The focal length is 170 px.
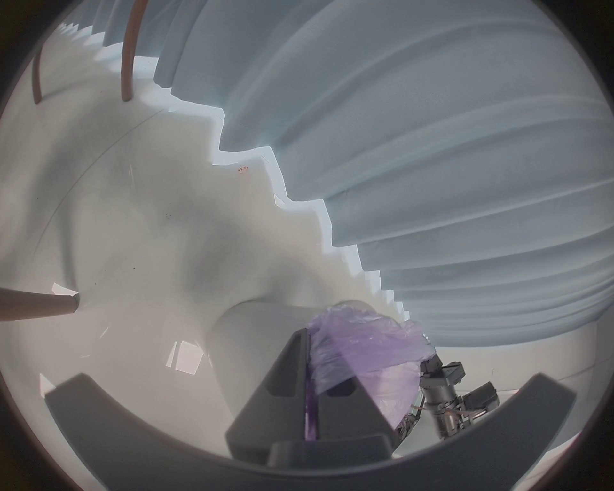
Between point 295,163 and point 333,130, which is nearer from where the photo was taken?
point 333,130

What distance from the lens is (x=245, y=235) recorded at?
345 mm

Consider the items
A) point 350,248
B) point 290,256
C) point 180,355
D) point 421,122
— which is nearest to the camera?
point 421,122

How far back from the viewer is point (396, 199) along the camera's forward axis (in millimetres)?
353

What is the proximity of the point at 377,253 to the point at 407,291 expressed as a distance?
1.220 feet

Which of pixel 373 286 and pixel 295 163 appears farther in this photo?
pixel 373 286

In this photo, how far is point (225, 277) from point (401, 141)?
15.60 inches

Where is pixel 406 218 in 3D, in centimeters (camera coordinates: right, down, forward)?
(22.9, -6.2, 34.2)

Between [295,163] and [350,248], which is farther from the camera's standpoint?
[350,248]

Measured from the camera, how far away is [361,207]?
42.3 centimetres

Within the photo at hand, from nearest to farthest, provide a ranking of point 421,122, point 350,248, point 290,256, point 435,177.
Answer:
point 421,122 < point 435,177 < point 290,256 < point 350,248

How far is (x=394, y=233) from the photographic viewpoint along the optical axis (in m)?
0.37

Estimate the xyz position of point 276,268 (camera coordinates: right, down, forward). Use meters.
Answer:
(-0.073, 0.052, 0.388)

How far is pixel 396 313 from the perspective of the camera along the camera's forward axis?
0.85 metres

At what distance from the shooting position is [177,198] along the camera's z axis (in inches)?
10.04

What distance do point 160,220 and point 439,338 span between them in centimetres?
200.2

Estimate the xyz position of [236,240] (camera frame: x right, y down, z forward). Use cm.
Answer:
(-14.7, -1.1, 33.0)

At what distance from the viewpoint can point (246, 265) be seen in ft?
1.11

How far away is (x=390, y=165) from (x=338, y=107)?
15.7 centimetres

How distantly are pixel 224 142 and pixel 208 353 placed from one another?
0.41m

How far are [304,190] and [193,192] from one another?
0.24 m

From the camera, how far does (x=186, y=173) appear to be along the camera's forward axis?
0.27m

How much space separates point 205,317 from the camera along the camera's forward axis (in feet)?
0.86
